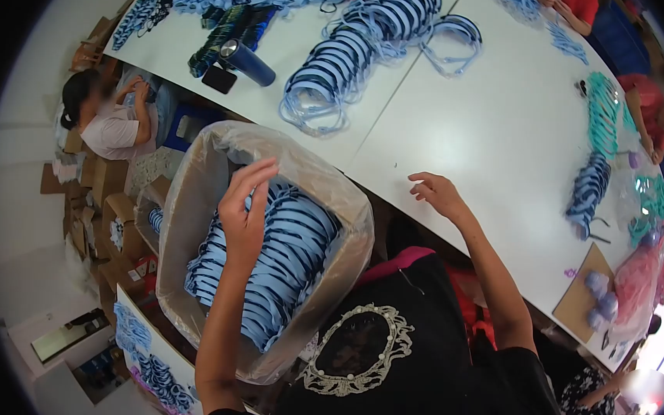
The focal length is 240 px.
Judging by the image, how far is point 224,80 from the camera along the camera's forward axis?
27.86 inches

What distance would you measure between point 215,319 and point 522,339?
48.5 centimetres

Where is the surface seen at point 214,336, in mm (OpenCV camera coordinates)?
(-192, 203, 309)

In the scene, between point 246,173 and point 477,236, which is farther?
point 477,236

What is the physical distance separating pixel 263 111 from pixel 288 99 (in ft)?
0.311

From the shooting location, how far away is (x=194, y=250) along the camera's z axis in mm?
629

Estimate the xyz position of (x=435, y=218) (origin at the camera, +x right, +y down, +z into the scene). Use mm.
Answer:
(283, 30, 614)

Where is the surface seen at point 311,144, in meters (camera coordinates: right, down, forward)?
(-0.060, -0.181, 0.671)

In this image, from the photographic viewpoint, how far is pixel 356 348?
304 mm

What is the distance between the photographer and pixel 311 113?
659 millimetres

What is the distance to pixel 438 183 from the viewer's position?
18.32 inches

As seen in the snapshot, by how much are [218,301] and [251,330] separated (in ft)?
1.086

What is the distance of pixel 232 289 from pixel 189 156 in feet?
1.000

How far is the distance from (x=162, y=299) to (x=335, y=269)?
56.6cm

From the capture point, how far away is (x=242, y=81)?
0.704 meters

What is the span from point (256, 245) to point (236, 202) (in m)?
0.067

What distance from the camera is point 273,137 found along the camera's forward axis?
0.456 metres

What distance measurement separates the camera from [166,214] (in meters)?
0.481

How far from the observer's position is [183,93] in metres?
1.218
